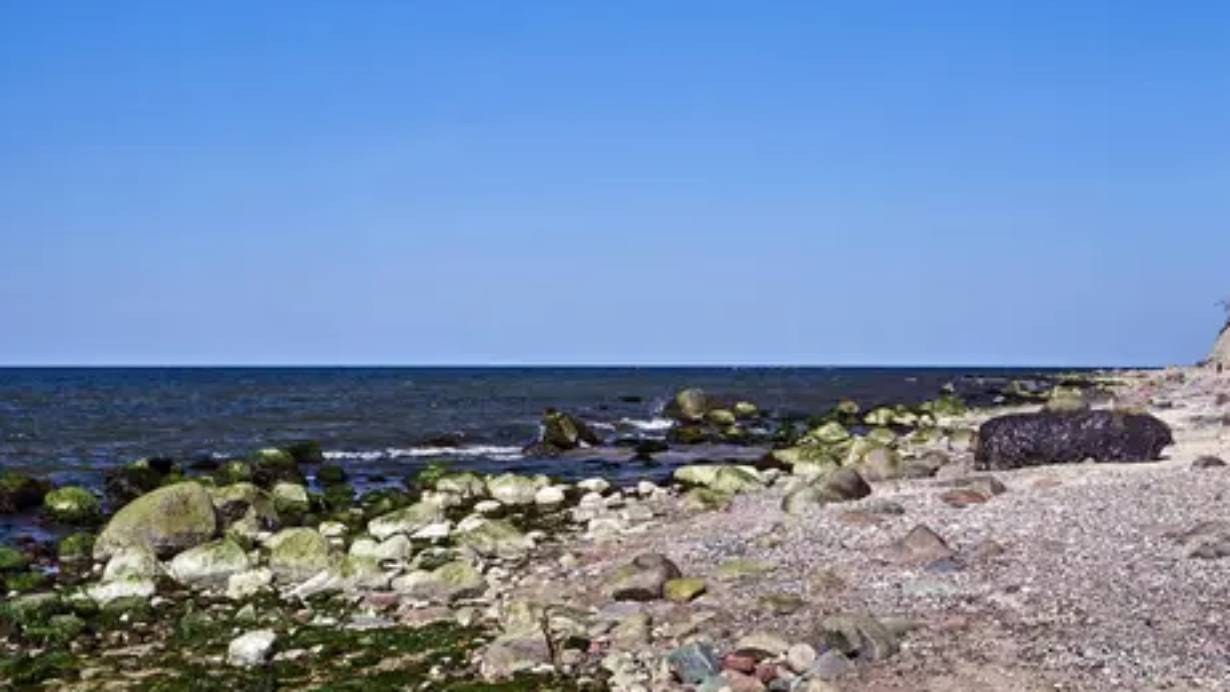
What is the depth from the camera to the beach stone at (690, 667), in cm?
843.4
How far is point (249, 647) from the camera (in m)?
10.086
